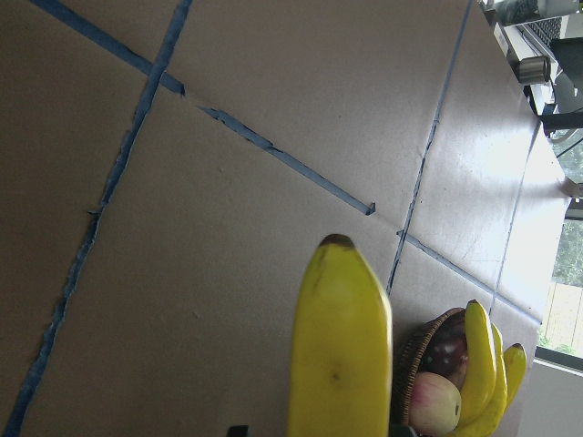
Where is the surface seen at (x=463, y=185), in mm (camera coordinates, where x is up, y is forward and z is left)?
(59, 698, -282)

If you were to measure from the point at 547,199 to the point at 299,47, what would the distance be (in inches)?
35.89

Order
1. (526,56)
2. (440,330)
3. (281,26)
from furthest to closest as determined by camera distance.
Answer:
(526,56)
(440,330)
(281,26)

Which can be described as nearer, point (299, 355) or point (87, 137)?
point (299, 355)

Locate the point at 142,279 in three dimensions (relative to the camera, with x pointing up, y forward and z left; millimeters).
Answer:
(-45, 322, 113)

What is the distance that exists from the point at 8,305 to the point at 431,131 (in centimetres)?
54.2

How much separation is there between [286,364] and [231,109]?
263 mm

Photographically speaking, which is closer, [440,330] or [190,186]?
[190,186]

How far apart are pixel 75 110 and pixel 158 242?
10.9 centimetres

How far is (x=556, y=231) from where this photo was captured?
1.143 metres

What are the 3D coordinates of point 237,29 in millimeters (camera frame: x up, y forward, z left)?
(162, 357, 46)

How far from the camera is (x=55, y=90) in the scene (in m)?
0.266

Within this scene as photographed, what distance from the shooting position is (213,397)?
0.381 m

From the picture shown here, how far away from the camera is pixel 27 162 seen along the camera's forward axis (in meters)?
0.260

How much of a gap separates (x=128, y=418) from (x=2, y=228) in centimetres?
17.1

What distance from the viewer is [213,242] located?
364 mm

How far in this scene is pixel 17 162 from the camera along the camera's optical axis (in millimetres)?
256

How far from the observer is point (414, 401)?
1.841ft

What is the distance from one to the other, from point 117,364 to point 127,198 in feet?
0.405

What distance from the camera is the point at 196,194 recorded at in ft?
1.136

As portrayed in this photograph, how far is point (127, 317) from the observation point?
31.6 cm

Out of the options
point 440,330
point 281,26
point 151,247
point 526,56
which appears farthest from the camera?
point 526,56

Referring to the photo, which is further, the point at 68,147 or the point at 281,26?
the point at 281,26
